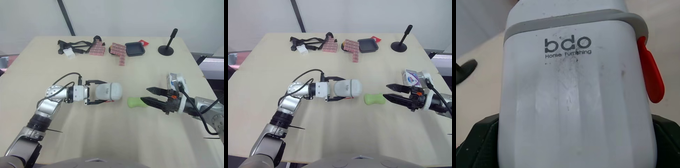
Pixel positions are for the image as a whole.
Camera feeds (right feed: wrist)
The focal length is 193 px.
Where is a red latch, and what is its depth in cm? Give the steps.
Position in the image: (651, 73)
Edges: (640, 37), (659, 102)
Size in pixels = sqrt((659 - 640)**2 + (102 - 37)**2) = 68 px
Physical size ~ 3.2 cm
Depth = focal length * physical size / size in pixels = 193 * 3.2 / 68 = 9.1 cm
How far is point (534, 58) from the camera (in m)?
0.081
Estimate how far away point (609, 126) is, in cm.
6.6
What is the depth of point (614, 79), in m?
0.072
